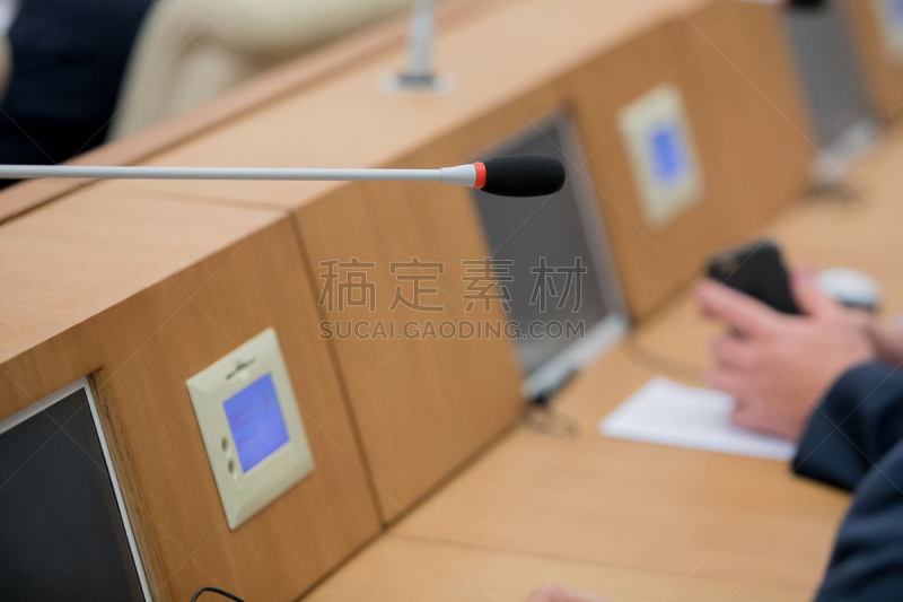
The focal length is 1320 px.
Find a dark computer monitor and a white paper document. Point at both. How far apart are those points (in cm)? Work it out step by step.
Dark computer monitor: at (553, 260), depth ~ 155.5 cm
White paper document: at (687, 421), depth ~ 145.9 cm
Difference across the image ~ 23.0 cm
Depth difference = 155.5 - 145.9 = 9.6 cm
Straight-line distance = sqrt(difference across the image**2 + depth difference**2) = sqrt(23.0**2 + 9.6**2) = 24.9 cm
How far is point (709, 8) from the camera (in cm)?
180.2
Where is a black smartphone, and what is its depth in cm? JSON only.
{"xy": [756, 275], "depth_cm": 148.8}
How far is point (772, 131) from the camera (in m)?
1.923
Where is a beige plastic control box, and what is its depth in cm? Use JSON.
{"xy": [251, 426], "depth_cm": 121.5}
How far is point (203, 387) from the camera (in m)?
1.170
